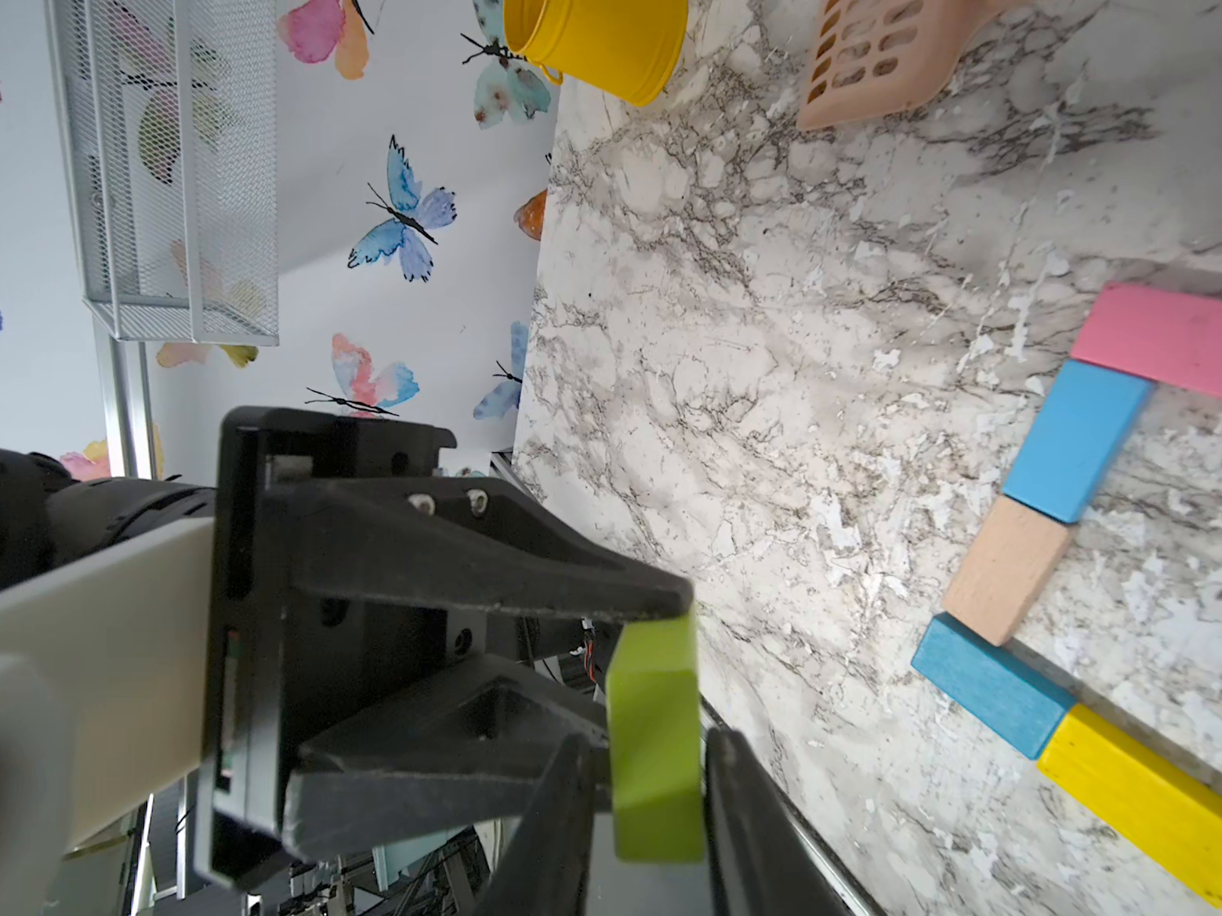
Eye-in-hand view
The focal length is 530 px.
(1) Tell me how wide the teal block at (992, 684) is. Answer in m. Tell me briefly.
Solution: Around 0.032 metres across.
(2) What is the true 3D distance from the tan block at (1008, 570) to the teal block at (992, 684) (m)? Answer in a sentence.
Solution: They're about 0.050 metres apart.
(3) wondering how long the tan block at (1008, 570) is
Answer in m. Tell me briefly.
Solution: Probably 0.058 metres.
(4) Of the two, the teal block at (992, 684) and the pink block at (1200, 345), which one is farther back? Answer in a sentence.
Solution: I'd go with the teal block.
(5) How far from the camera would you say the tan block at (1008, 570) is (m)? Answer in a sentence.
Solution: Its depth is about 0.235 metres.
